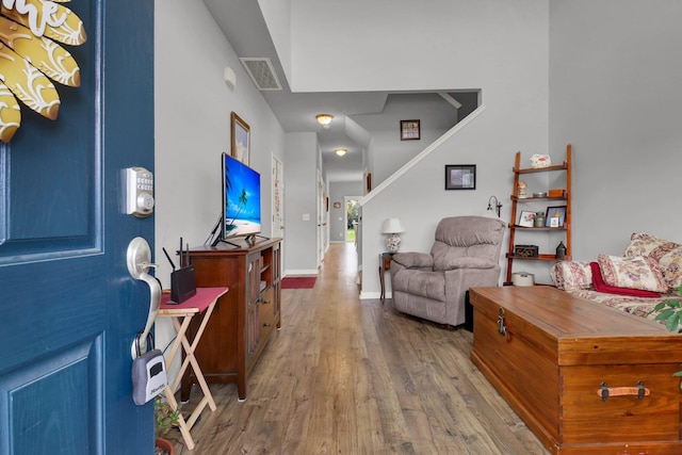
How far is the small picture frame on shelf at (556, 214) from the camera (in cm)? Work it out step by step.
Opposite edges: (556, 206), (556, 227)
True span ≈ 24.5 cm
Span in pixels = 227 - 206 = 21 px
Focal length ≈ 340 px
Depth = focal length * true span / span in pixels = 340 * 24.5 / 21 = 396.7 cm
